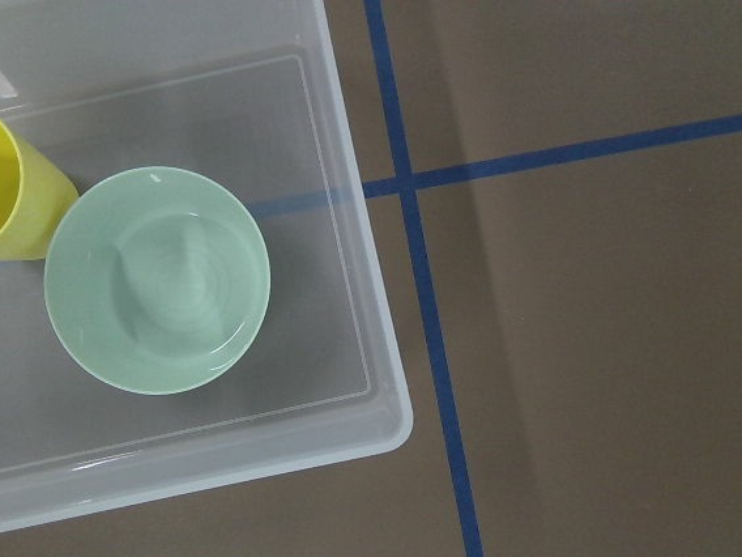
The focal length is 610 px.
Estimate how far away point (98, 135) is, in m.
0.365
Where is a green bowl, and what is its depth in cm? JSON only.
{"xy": [156, 279], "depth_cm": 36.1}
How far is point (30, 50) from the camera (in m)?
0.363
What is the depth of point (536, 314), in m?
0.359
